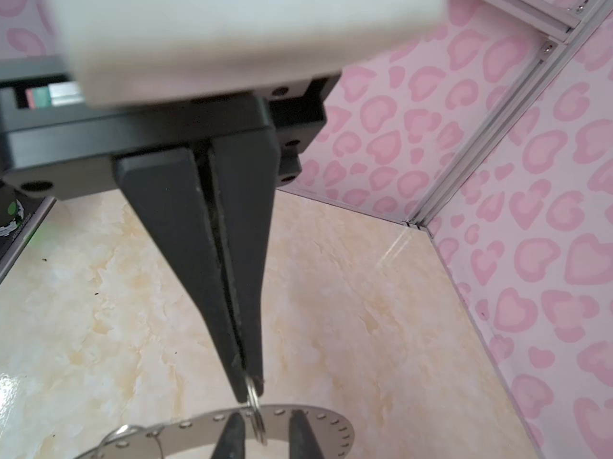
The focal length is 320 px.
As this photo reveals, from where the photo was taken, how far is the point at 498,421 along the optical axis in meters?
0.483

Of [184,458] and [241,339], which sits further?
[184,458]

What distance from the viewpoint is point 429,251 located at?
72.7 cm

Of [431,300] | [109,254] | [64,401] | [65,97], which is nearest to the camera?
[65,97]

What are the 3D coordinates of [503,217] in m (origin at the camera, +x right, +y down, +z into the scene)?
(0.363, -0.019, 0.656)

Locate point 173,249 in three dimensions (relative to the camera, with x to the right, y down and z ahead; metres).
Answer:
(-0.037, 0.005, 0.085)

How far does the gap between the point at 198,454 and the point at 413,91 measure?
2.164 feet

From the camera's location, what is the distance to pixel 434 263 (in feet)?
2.305

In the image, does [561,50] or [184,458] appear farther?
[561,50]

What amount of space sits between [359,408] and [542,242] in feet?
1.344

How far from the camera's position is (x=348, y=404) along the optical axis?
1.308 ft

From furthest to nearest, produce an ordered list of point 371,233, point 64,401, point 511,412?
1. point 371,233
2. point 511,412
3. point 64,401

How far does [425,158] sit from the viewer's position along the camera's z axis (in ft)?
2.475

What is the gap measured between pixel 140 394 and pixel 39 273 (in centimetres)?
18.8

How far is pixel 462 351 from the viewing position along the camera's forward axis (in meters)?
0.554

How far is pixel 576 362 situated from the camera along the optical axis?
494mm

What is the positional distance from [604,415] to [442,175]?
1.561ft

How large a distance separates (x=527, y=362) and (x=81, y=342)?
2.098ft

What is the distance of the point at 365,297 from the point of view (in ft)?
1.793

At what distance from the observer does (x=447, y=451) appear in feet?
1.360

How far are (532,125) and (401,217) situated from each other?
11.92 inches

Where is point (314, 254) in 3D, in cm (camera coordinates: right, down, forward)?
(1.0, 4.2, 56.6)

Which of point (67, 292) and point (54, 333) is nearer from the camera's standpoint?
point (54, 333)
